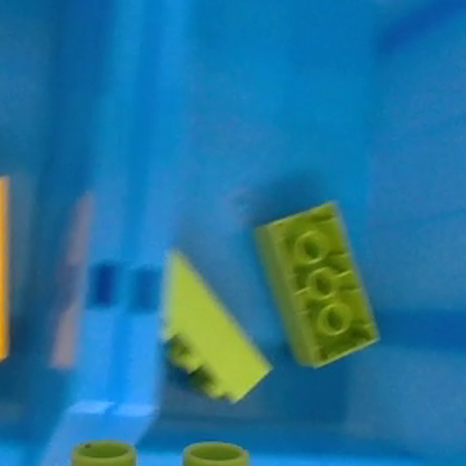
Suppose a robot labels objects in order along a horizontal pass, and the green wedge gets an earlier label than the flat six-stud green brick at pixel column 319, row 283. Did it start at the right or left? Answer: left
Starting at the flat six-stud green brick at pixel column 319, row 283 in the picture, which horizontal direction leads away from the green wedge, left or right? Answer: right
